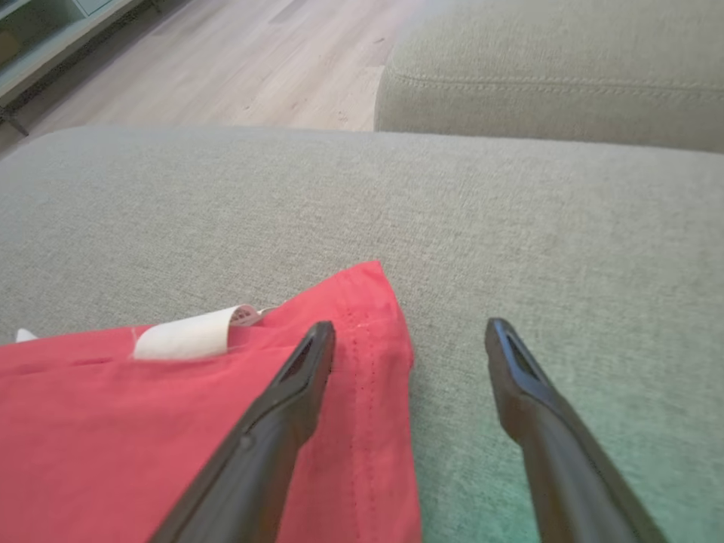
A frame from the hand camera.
1. What distance is the spot at [682, 392] from the camera at in centimetres? Leave out the unit.
10.4
2. What's the camera depth reading for the spot at [14, 132] in centimetres? Leave out the unit.
164.6
3. farther from camera: the spot at [357, 262] or the spot at [118, 170]?
spot at [118, 170]
4. Quick check: how far is the spot at [697, 29] from the spot at [682, 392] in centimetres? Leave out the unit.
30.3
5. In this picture, how far from the camera is the spot at [713, 211] in centimetres? Leave out the unit.
14.2
6. How far from the camera would you say the spot at [697, 29] is in centimetres? Leave out the unit.
25.3
7. How distant is the spot at [14, 132] from the spot at [357, 262] in centimetres? Leave out the unit.
210.7
8. From the camera, how far is the spot at [131, 136] in centimetres? Leave out the unit.
35.2
